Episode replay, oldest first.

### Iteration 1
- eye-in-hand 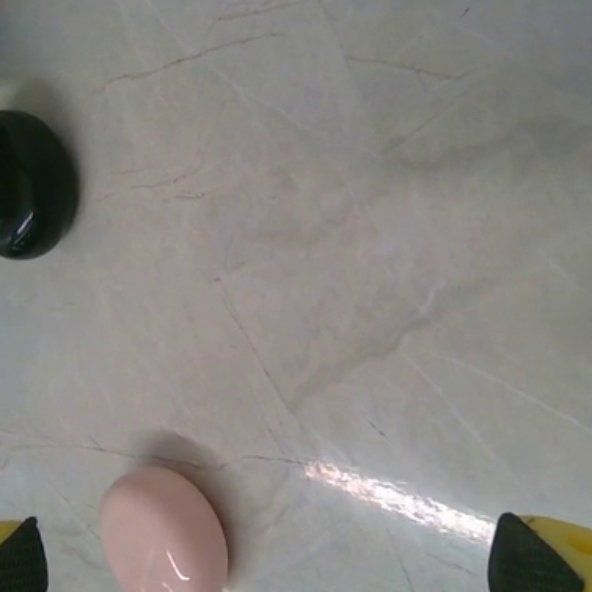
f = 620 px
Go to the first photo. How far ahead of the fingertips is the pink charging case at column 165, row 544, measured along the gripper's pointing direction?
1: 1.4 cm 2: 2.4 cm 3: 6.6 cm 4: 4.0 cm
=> 3

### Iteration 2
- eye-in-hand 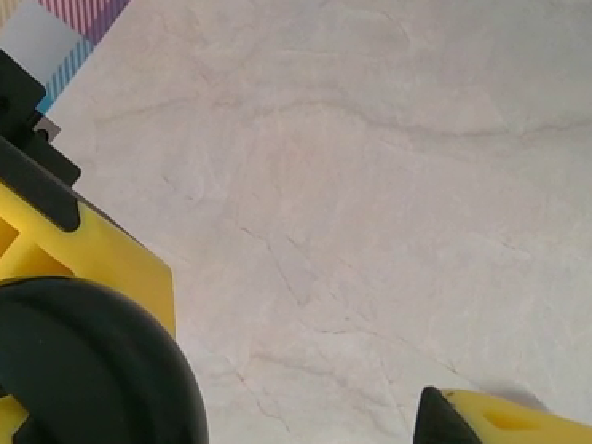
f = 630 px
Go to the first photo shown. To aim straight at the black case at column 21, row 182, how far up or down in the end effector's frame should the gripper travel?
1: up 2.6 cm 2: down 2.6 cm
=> 1

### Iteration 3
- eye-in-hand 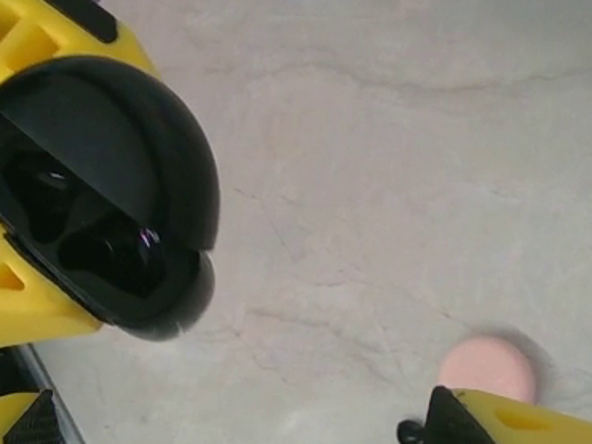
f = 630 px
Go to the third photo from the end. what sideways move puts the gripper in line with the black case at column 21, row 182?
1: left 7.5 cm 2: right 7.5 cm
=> 1

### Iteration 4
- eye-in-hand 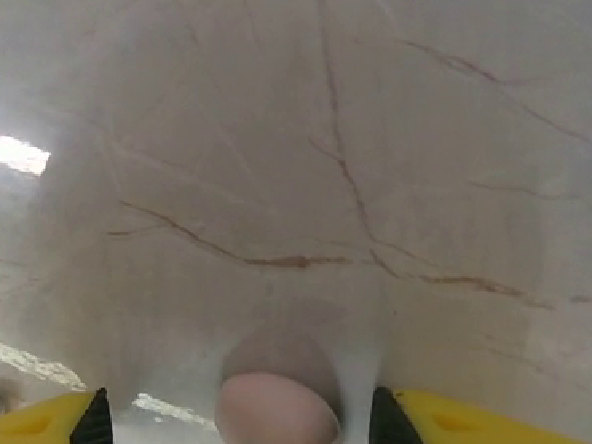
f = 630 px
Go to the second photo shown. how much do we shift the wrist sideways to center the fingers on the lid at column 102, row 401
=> left 1.8 cm
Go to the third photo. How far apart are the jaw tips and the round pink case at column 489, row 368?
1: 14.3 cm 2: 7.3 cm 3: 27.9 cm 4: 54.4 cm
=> 3
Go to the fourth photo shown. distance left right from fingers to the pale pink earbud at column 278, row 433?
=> right 0.5 cm
